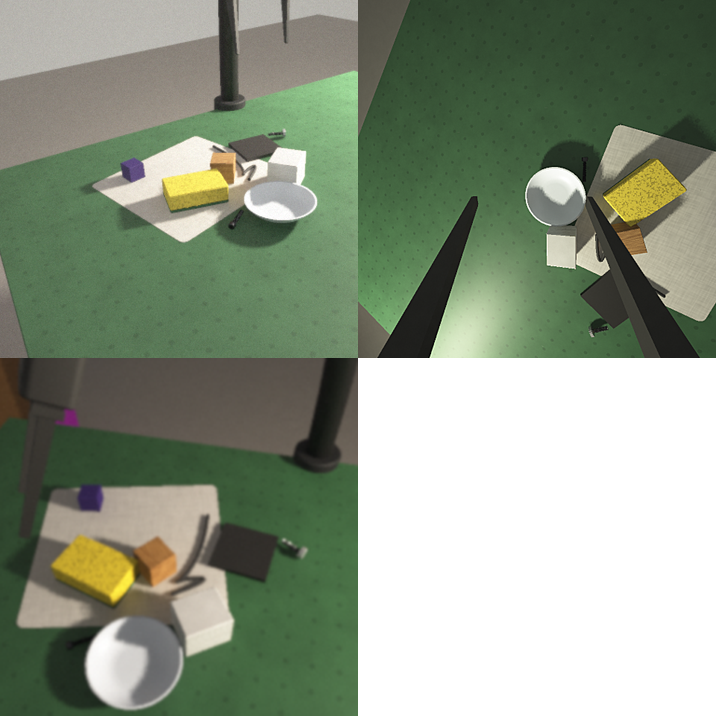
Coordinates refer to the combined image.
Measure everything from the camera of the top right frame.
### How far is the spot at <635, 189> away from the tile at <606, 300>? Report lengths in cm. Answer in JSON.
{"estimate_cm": 25.2}

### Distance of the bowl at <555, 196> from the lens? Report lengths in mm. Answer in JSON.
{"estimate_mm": 427}

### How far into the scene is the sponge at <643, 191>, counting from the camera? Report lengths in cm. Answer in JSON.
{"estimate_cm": 35.8}

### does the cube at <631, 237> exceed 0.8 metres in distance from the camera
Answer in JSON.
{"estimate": false}

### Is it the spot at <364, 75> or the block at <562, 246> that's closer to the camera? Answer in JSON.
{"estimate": "block at <562, 246>"}

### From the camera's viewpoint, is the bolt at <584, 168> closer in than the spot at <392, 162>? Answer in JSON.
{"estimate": true}

